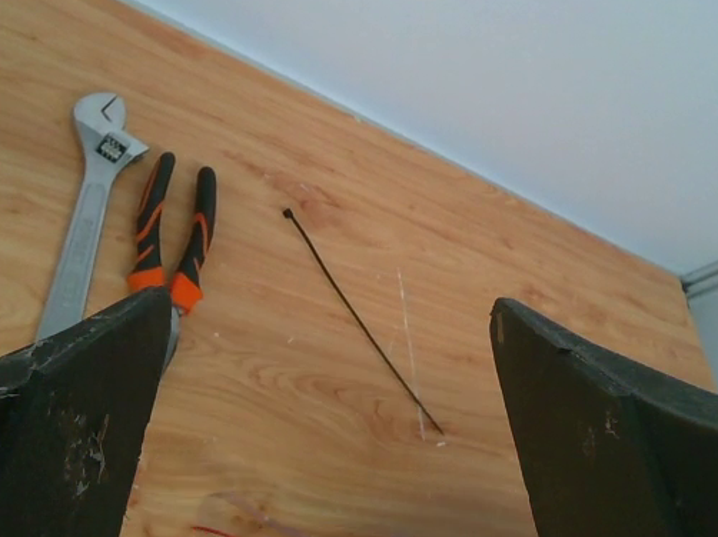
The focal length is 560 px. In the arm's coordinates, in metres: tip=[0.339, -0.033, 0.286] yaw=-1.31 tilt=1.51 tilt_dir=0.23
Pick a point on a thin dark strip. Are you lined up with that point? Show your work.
Thin dark strip: pixel (288, 214)
Where the gripper would land if lowered straight down: (114, 488)
Offset right in the picture ≈ 0.097 m
Offset up in the picture ≈ 0.250 m
Picture right, in the arm's axes = (cos(yaw), sin(yaw)) = (cos(-1.31), sin(-1.31)) = (0.258, -0.966)
Picture up, in the arm's axes = (-sin(yaw), cos(yaw)) = (0.966, 0.258)
Move = offset right × picture right + offset up × picture up = 0.097 × (0.258, -0.966) + 0.250 × (0.966, 0.258) = (0.267, -0.029) m
New position = tip + move = (0.339, -0.033) + (0.267, -0.029) = (0.606, -0.062) m
Length of the move = √(0.267² + (-0.029)²) = 0.269 m
Lined up (within 0.02 m)? 0.269 ≥ 0.02, so no
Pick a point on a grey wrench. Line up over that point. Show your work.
Grey wrench: pixel (110, 147)
Where the gripper would land if lowered straight down: (114, 488)
Offset right in the picture ≈ -0.067 m
Offset up in the picture ≈ 0.242 m
Picture right, in the arm's axes = (cos(yaw), sin(yaw)) = (cos(-1.31), sin(-1.31)) = (0.258, -0.966)
Picture up, in the arm's axes = (-sin(yaw), cos(yaw)) = (0.966, 0.258)
Move = offset right × picture right + offset up × picture up = -0.067 × (0.258, -0.966) + 0.242 × (0.966, 0.258) = (0.216, 0.127) m
New position = tip + move = (0.339, -0.033) + (0.216, 0.127) = (0.555, 0.094) m
Length of the move = √(0.216² + 0.127²) = 0.251 m
Lined up already (within 0.02 m)? 0.251 ≥ 0.02, so no
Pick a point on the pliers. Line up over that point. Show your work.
Pliers: pixel (183, 286)
Where the gripper would land if lowered straight down: (114, 488)
Offset right in the picture ≈ 0.012 m
Offset up in the picture ≈ 0.138 m
Picture right, in the arm's axes = (cos(yaw), sin(yaw)) = (cos(-1.31), sin(-1.31)) = (0.258, -0.966)
Picture up, in the arm's axes = (-sin(yaw), cos(yaw)) = (0.966, 0.258)
Move = offset right × picture right + offset up × picture up = 0.012 × (0.258, -0.966) + 0.138 × (0.966, 0.258) = (0.136, 0.024) m
New position = tip + move = (0.339, -0.033) + (0.136, 0.024) = (0.475, -0.009) m
Length of the move = √(0.136² + 0.024²) = 0.138 m
Lined up already (within 0.02 m)? 0.138 ≥ 0.02, so no
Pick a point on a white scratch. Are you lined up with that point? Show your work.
White scratch: pixel (415, 387)
Where the gripper would land if lowered straight down: (114, 488)
Offset right in the picture ≈ 0.240 m
Offset up in the picture ≈ 0.116 m
Picture right, in the arm's axes = (cos(yaw), sin(yaw)) = (cos(-1.31), sin(-1.31)) = (0.258, -0.966)
Picture up, in the arm's axes = (-sin(yaw), cos(yaw)) = (0.966, 0.258)
Move = offset right × picture right + offset up × picture up = 0.240 × (0.258, -0.966) + 0.116 × (0.966, 0.258) = (0.174, -0.202) m
New position = tip + move = (0.339, -0.033) + (0.174, -0.202) = (0.513, -0.235) m
Length of the move = √(0.174² + (-0.202)²) = 0.267 m
Lined up (within 0.02 m)? 0.267 ≥ 0.02, so no
